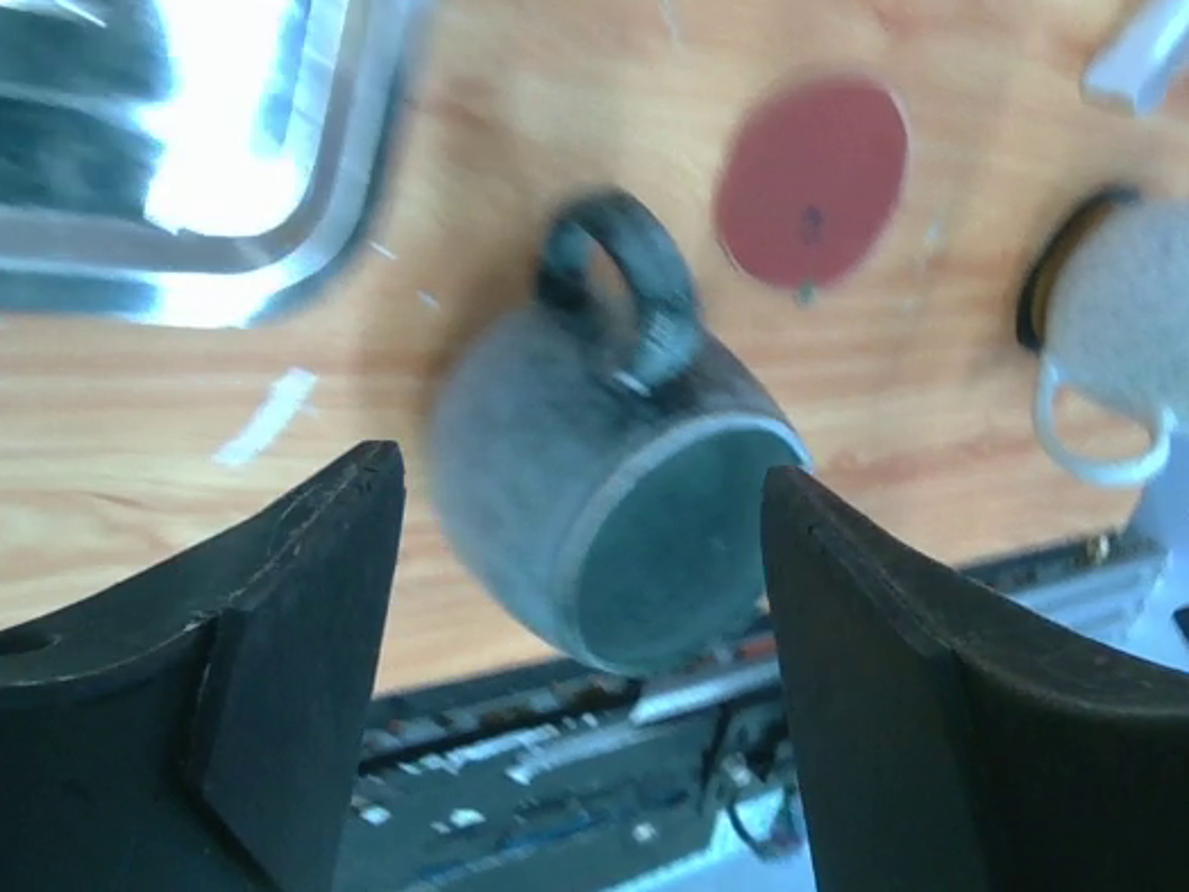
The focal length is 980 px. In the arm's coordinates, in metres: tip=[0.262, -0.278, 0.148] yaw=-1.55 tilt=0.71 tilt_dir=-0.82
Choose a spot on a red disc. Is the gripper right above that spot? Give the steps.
Red disc: pixel (818, 164)
Spot straight below the gripper: (317, 252)
Gap right in the image ≈ 0.177 m
Gap up in the image ≈ 0.001 m
Image right, in the arm's axes = (cos(yaw), sin(yaw)) = (cos(-1.55), sin(-1.55)) = (0.021, -1.000)
Image up, in the arm's axes = (-sin(yaw), cos(yaw)) = (1.000, 0.021)
Move = gap right × image right + gap up × image up = 0.177 × (0.021, -1.000) + 0.001 × (1.000, 0.021) = (0.005, -0.177) m
Target = tip + move = (0.262, -0.278) + (0.005, -0.177) = (0.267, -0.455) m
Length of the move = √(0.005² + (-0.177)²) = 0.177 m
Lined up (within 0.02 m)? 0.177 ≥ 0.02, so no
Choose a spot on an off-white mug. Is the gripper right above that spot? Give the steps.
Off-white mug: pixel (1185, 323)
Spot straight below the gripper: (317, 252)
Gap right in the image ≈ 0.317 m
Gap up in the image ≈ -0.062 m
Image right, in the arm's axes = (cos(yaw), sin(yaw)) = (cos(-1.55), sin(-1.55)) = (0.021, -1.000)
Image up, in the arm's axes = (-sin(yaw), cos(yaw)) = (1.000, 0.021)
Move = gap right × image right + gap up × image up = 0.317 × (0.021, -1.000) + (-0.062) × (1.000, 0.021) = (-0.055, -0.318) m
Target = tip + move = (0.262, -0.278) + (-0.055, -0.318) = (0.207, -0.596) m
Length of the move = √((-0.055)² + (-0.318)²) = 0.323 m
Lined up (within 0.02 m)? 0.323 ≥ 0.02, so no
